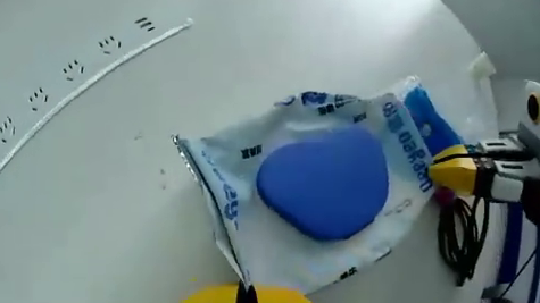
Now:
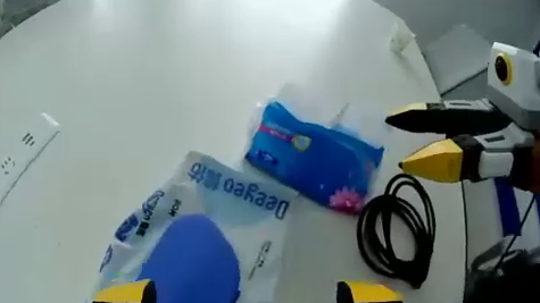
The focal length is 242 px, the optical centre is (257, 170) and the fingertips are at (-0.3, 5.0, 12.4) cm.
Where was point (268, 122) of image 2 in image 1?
[407, 102]
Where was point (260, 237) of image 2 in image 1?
[407, 193]
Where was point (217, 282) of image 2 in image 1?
[360, 200]
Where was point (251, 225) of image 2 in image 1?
[404, 179]
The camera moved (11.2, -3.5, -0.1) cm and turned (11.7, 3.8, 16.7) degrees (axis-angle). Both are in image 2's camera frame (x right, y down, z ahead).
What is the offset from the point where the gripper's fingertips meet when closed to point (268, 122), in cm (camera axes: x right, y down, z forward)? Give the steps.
Match in image 1: (407, 102)
Lens distortion: too large to triangulate
Depth ~ 24.6 cm
Right of the camera = (x - centre x) * depth / focal length = (268 - 257) * 24.6 / 242 = 1.1 cm
Down from the camera = (y - centre y) * depth / focal length = (122 - 170) * 24.6 / 242 = -4.9 cm
From the fingertips = (right, down, depth) - fingertips = (1.1, -4.9, 24.6) - (-0.3, 5.0, 12.4) = (1.4, -9.9, 12.2) cm
Would the fingertips close on that exact spot? no
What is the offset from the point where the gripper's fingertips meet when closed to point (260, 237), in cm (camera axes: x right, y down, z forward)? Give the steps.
Match in image 1: (407, 193)
Lens distortion: too large to triangulate
Depth ~ 19.7 cm
Right of the camera ~ 0.3 cm
Down from the camera ~ 5.6 cm
From the fingertips = (right, down, depth) - fingertips = (0.3, 5.6, 19.7) - (-0.3, 5.0, 12.4) = (0.6, 0.6, 7.3) cm
Would the fingertips close on that exact spot? no
